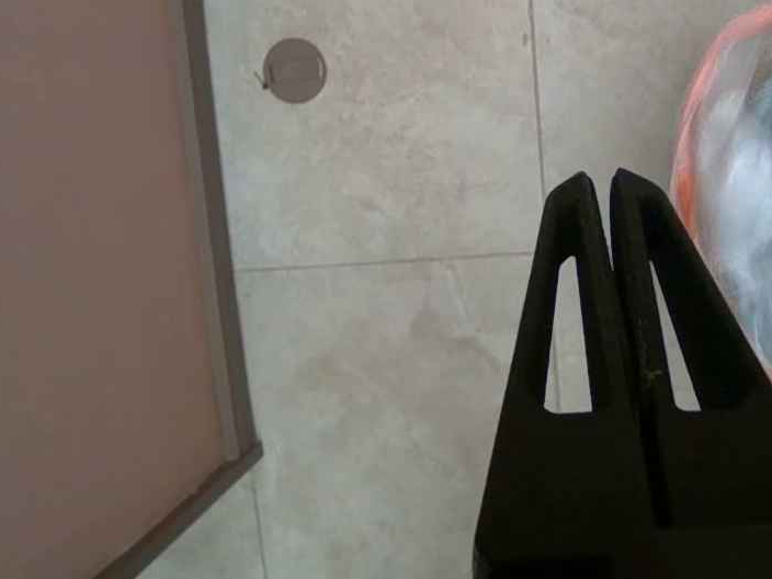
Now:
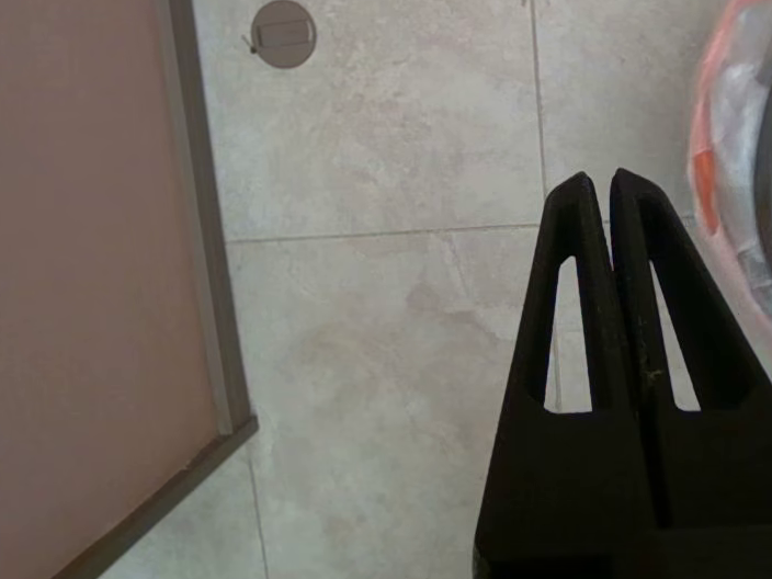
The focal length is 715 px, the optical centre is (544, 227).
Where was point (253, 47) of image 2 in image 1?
[265, 83]
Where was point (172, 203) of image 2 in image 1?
[185, 232]
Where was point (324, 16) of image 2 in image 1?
[333, 54]
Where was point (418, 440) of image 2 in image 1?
[421, 464]
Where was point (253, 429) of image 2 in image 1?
[258, 455]
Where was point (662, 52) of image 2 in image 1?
[657, 87]
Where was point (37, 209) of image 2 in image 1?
[63, 237]
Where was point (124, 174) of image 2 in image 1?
[141, 204]
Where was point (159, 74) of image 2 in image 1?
[175, 108]
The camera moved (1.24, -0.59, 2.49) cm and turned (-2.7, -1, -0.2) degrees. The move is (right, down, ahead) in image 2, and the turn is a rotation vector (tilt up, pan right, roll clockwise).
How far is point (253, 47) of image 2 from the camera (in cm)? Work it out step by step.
Same point in image 1: (265, 83)
Lens distortion: small
With the camera's turn undone = (265, 83) rotated by (2.7, 1, 0.2) degrees = (277, 48)
Parallax in x = 277 - 253 = 24 px
Pixels from centre = 277 - 544 = -267 px
Depth = (focal length * move right - pixels from centre * move ahead) / parallax = (715 * 1.24 - (-267) * 2.49) / 24 = (886.6 - (-664.83)) / 24 = 1551.43 / 24 = 64.6 cm
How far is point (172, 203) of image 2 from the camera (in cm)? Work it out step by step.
Same point in image 1: (185, 232)
Lens distortion: small
With the camera's turn undone = (185, 232) rotated by (2.7, 1, 0.2) degrees = (200, 197)
Parallax in x = 200 - 172 = 28 px
Pixels from centre = 200 - 544 = -344 px
Depth = (focal length * move right - pixels from centre * move ahead) / parallax = (715 * 1.24 - (-344) * 2.49) / 28 = (886.6 - (-856.56)) / 28 = 1743.16 / 28 = 62.3 cm
